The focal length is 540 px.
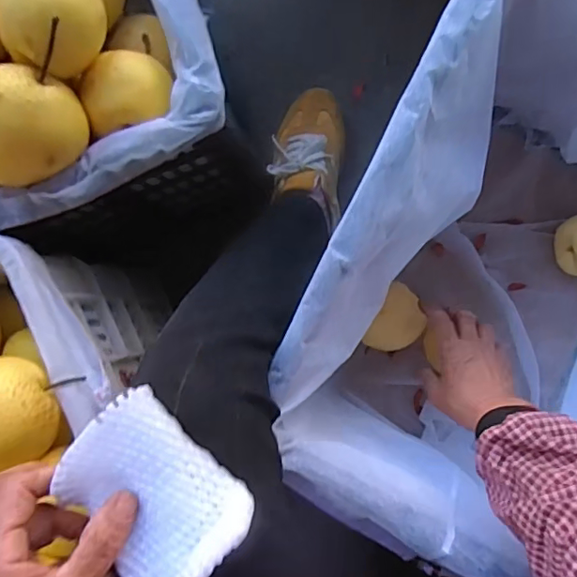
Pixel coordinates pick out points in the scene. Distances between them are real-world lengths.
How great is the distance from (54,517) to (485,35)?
473 millimetres

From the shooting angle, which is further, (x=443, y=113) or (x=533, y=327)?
(x=533, y=327)

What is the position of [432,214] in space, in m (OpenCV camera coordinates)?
(0.131, -0.065, 0.466)

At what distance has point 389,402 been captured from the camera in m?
0.66

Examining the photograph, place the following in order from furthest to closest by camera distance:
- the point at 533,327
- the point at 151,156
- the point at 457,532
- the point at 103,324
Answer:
1. the point at 533,327
2. the point at 103,324
3. the point at 151,156
4. the point at 457,532

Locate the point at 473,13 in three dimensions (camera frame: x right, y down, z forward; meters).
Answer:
(0.151, -0.220, 0.424)

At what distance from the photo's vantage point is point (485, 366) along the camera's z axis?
49.9cm

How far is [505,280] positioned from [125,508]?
1.780 ft

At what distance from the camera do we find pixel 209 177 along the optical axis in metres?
0.61

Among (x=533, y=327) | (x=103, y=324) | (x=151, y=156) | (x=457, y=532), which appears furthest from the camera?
(x=533, y=327)

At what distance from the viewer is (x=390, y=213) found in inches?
17.35

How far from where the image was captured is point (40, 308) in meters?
0.47

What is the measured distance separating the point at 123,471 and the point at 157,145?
0.28 m

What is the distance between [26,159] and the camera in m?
0.46

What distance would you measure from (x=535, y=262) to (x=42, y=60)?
1.883 feet

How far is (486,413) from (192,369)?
0.894 ft

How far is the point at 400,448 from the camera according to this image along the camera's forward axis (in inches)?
20.47

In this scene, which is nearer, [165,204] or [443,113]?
[443,113]

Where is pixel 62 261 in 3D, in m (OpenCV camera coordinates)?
(-0.225, -0.026, 0.581)

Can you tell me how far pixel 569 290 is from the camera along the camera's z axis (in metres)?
0.65

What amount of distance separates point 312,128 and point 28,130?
0.34m

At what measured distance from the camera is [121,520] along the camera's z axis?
0.31 m

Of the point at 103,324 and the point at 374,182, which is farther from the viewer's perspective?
the point at 103,324
